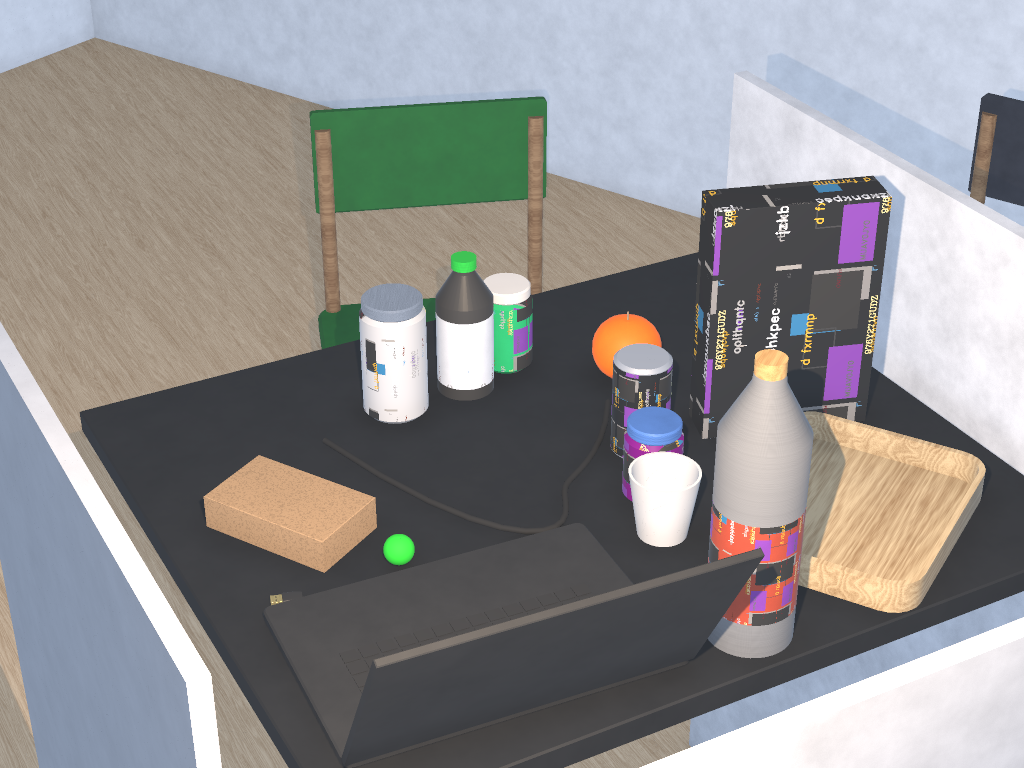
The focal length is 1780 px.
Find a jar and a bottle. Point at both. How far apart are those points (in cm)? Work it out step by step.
Jar: at (393, 353), depth ≈ 202.3 cm
Bottle: at (761, 507), depth ≈ 162.6 cm
Offset in the image plane ≈ 39.2 cm
Depth offset = 202.3 − 162.6 = 39.7 cm
Total distance = √(offset in the image plane² + depth offset²) = √(39.2² + 39.7²) = 55.8 cm
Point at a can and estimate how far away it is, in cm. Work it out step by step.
Pixel: (638, 385)
Edges: (612, 399), (670, 402)
Apparent span = √((670 − 612)² + (402 − 399)²) = 58 px
Physical span ≈ 6.4 cm
Distance from the camera = focal length × physical span / apparent span = 1780 × 6.4 / 58 = 196.4 cm
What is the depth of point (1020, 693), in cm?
151.9
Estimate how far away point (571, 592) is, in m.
1.787
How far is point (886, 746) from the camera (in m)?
1.459
